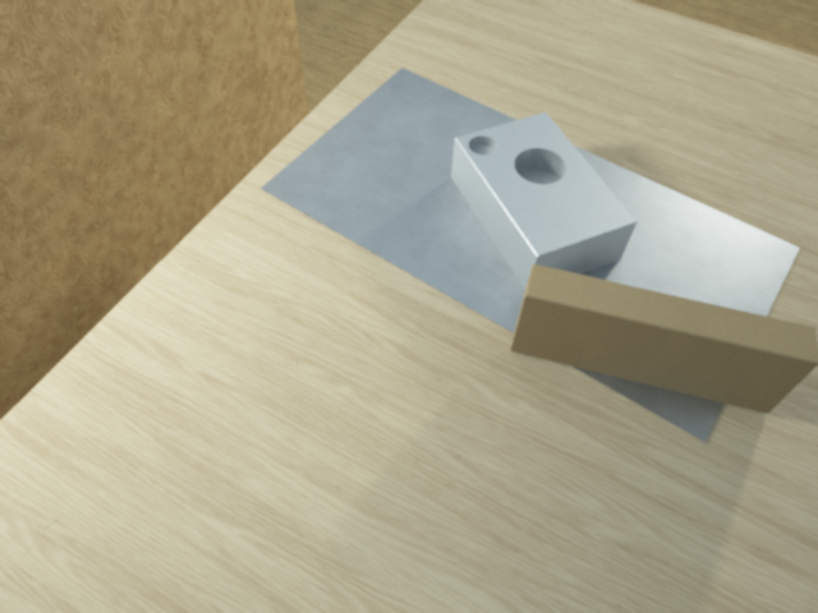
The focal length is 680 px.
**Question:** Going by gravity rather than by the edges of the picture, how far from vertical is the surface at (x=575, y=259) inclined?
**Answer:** 0 deg.

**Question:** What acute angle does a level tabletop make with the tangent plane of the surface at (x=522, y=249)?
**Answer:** 90 deg.

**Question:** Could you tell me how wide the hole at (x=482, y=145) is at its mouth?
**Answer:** 2.2 cm.

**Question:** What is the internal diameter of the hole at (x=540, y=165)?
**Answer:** 4.0 cm.

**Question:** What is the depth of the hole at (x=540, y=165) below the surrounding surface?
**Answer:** 2.0 cm.

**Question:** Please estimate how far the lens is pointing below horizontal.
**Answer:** 55 deg.

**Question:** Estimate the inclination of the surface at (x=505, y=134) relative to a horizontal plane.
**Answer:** 0 deg.

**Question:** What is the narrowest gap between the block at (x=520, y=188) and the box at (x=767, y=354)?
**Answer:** 2.7 cm.

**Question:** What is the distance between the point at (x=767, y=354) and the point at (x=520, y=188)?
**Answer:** 20.4 cm.

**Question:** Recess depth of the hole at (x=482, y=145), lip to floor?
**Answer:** 0.9 cm.

